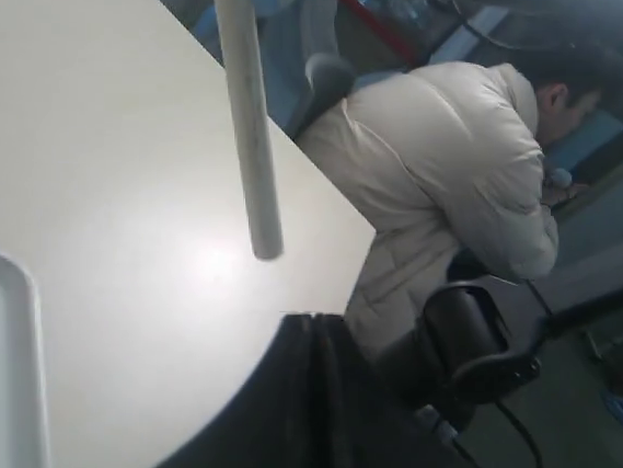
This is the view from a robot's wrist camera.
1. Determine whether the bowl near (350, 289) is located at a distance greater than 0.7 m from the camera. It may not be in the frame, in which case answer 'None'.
None
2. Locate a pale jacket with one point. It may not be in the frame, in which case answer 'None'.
(446, 179)
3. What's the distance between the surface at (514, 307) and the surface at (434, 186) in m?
0.580 m
